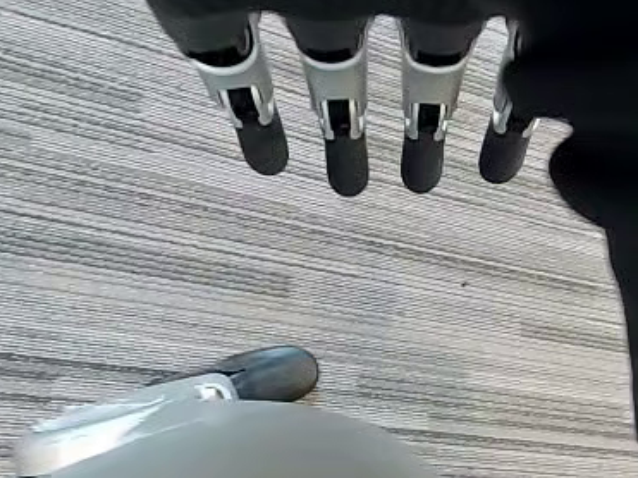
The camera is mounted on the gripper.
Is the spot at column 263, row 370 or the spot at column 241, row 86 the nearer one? the spot at column 241, row 86
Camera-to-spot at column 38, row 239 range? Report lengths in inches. 22.3 in
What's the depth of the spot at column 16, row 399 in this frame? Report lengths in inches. 21.4 in
